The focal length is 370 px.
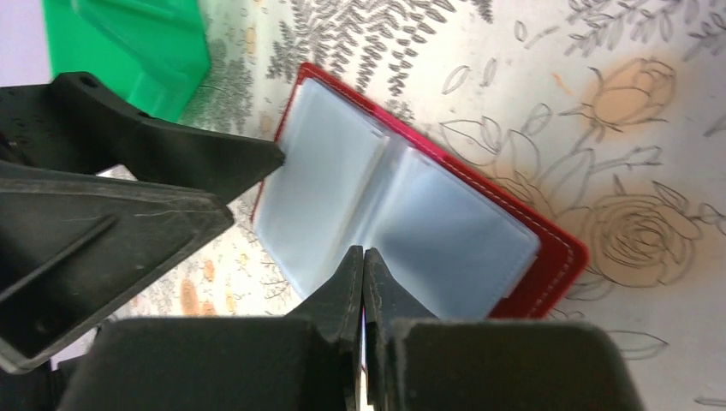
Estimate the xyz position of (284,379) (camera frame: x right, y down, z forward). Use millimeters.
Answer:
(-7, 14, 31)

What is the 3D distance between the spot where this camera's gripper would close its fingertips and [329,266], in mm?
34

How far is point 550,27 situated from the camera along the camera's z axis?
11.3 centimetres

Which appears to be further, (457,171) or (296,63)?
(296,63)

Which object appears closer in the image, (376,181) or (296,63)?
(376,181)

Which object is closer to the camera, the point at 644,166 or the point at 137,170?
the point at 644,166

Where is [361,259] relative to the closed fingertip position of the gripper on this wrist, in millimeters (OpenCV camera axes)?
(-1, -1, -22)

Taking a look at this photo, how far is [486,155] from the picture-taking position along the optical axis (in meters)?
0.13

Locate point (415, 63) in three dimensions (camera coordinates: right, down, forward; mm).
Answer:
(20, -58, 148)

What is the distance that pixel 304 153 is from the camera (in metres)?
0.18

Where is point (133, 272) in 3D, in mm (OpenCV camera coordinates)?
(-78, 21, 123)

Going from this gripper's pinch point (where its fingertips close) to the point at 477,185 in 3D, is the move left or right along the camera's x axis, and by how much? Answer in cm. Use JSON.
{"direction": "right", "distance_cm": 4.0}

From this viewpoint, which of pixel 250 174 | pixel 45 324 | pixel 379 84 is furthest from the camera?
pixel 250 174

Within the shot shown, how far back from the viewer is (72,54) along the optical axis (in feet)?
0.99

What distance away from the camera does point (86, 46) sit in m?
0.31

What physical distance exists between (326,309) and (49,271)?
0.10 metres

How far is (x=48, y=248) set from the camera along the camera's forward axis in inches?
4.66

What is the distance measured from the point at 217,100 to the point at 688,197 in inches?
10.58

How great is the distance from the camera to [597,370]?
3.1 cm

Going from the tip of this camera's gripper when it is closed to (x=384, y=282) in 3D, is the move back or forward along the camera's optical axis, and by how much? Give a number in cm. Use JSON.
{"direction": "back", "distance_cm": 4.7}

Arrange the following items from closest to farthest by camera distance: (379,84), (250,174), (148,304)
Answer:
(379,84)
(250,174)
(148,304)

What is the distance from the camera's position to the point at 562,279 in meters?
0.11

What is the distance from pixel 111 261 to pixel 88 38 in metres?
0.29

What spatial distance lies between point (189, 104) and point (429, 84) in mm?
234

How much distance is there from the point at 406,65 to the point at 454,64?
0.02 metres

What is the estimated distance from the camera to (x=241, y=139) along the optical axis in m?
0.19
